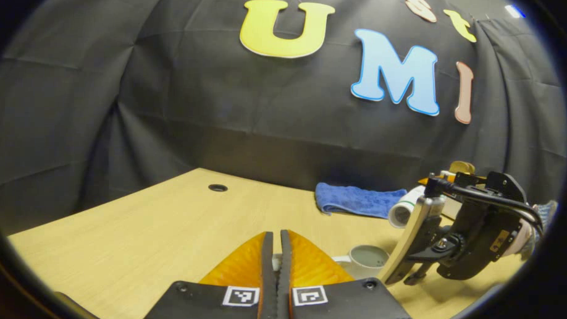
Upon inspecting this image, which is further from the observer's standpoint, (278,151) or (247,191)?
(278,151)

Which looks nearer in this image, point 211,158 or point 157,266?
point 157,266

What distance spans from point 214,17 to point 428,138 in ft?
3.36

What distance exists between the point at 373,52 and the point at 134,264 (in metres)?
0.92

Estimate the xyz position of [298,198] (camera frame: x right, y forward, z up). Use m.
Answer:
(0.047, 0.619, -0.143)

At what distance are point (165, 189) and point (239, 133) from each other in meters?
0.33

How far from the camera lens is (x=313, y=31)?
586mm

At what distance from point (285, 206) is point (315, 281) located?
470mm

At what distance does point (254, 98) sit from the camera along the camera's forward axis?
63.2 centimetres

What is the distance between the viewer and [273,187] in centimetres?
69.3

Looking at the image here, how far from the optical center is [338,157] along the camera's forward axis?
2.168ft

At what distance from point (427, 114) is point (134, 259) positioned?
36.90 inches

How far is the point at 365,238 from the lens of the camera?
39.3cm

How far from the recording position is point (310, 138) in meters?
0.65

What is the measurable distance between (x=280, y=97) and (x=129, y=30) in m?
0.78

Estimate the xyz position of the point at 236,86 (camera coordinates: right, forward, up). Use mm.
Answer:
(-159, 622, 285)

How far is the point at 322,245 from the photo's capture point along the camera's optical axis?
0.35 metres

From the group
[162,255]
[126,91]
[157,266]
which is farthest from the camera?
[126,91]

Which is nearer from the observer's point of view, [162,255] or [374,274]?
[374,274]

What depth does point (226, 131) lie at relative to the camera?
657mm

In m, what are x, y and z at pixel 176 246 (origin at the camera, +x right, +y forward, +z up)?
(-0.166, 0.253, -0.161)

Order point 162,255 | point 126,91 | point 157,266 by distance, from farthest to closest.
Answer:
point 126,91
point 162,255
point 157,266

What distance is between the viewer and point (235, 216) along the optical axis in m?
0.42
